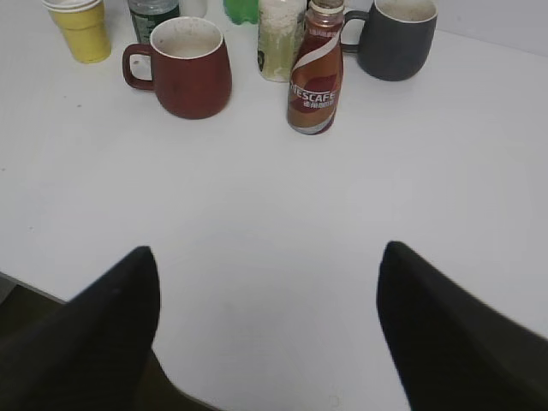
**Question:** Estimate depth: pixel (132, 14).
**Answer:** About 0.489 m.

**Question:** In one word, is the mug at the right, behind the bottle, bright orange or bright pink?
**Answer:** Grey

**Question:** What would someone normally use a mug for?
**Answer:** A mug is normally used for drinking hot drinks such as tea or coffee.

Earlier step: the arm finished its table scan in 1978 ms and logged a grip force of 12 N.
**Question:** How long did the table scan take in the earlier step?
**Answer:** The table scan took 1978 ms.

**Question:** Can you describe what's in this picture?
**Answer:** Mugs, bottles and a few other items stand along the far side of a white table, with two dark gripper fingers in the foreground.

